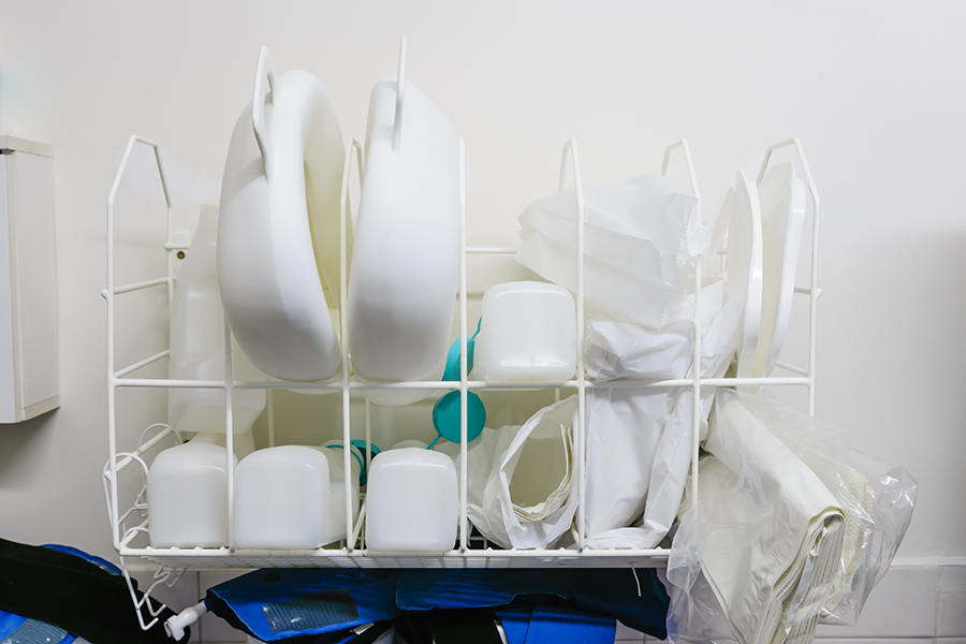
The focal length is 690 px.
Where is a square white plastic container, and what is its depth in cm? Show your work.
Pixel: (411, 501)
Opposite edges: (409, 551), (413, 448)
Size in pixels = sqrt((413 - 409)^2 + (551 - 448)^2) = 103 px
Actual size: about 10.7 cm
Distance from the camera = focal length * actual size / size in pixels = 690 * 10.7 / 103 = 71.7 cm
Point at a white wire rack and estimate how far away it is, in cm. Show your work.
Pixel: (345, 389)
Opposite edges: (108, 442), (811, 351)
Size in pixels = sqrt((811 - 108)^2 + (442 - 351)^2) = 709 px
Actual size: about 77.5 cm
Distance from the camera = focal length * actual size / size in pixels = 690 * 77.5 / 709 = 75.4 cm
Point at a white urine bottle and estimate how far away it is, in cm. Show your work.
Pixel: (293, 497)
Opposite edges: (234, 520), (357, 473)
Size in pixels = sqrt((357 - 234)^2 + (520 - 473)^2) = 132 px
Actual size: about 13.7 cm
Distance from the camera = focal length * actual size / size in pixels = 690 * 13.7 / 132 = 71.6 cm
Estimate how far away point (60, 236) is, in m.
1.028
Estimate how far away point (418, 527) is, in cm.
72.3
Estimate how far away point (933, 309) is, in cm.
109.5
